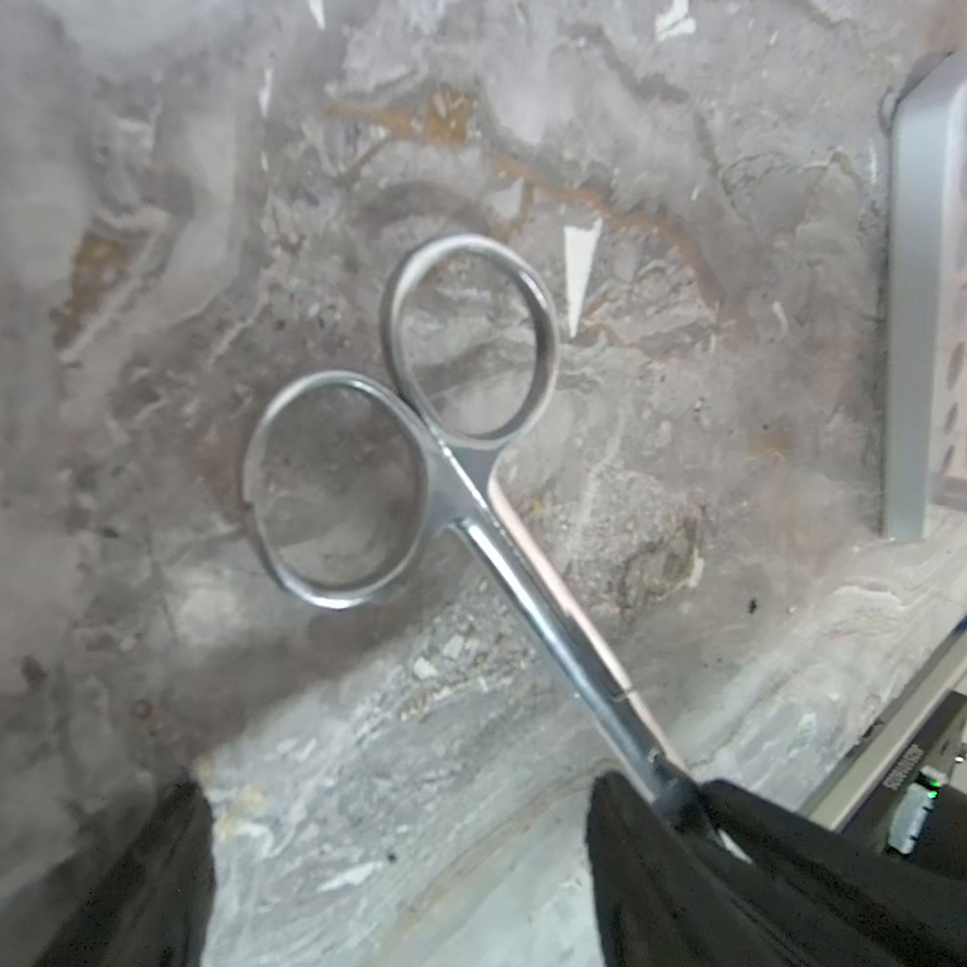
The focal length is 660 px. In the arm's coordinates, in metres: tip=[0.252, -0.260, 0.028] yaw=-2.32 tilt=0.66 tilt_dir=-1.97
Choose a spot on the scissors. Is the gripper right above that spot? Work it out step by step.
Scissors: pixel (459, 490)
Spot straight below the gripper: (323, 743)
Error right in the image ≈ 0.024 m
Error up in the image ≈ 0.037 m
Image right, in the arm's axes = (cos(yaw), sin(yaw)) = (cos(-2.32), sin(-2.32)) = (-0.681, -0.732)
Image up, in the arm's axes = (-sin(yaw), cos(yaw)) = (0.732, -0.681)
Move = error right * image right + error up * image up = 0.024 * (-0.681, -0.732) + 0.037 * (0.732, -0.681) = (0.011, -0.043) m
Target = tip + move = (0.252, -0.260) + (0.011, -0.043) = (0.263, -0.303) m
Length of the move = sqrt(0.011^2 + (-0.043)^2) = 0.044 m
Lined up (within 0.02 m)? 0.044 >= 0.02, so no
